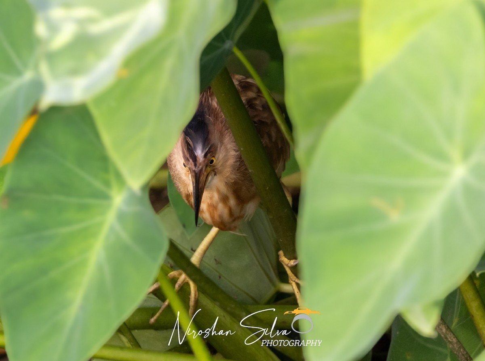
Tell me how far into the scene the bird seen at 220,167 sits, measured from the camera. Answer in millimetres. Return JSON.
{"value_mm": 640}
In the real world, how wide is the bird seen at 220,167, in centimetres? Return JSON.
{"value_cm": 9.3}
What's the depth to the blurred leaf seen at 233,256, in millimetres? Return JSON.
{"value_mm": 603}
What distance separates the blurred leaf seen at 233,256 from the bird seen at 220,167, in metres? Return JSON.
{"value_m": 0.083}
